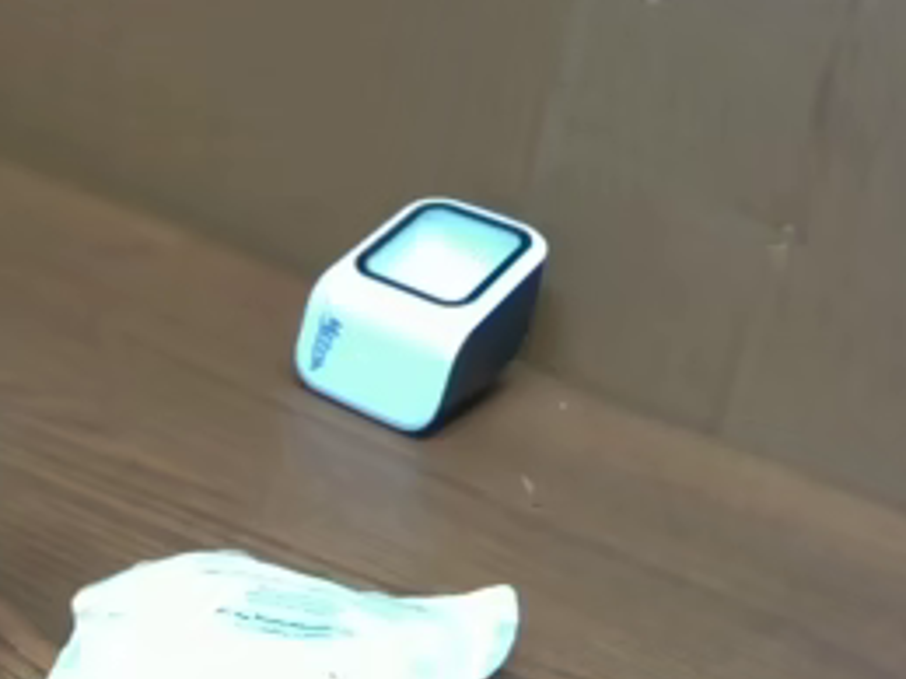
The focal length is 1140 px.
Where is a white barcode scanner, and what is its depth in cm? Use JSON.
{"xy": [425, 299], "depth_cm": 57.5}
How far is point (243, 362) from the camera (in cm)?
62.3
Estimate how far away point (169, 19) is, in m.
0.796
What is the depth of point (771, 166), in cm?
58.4
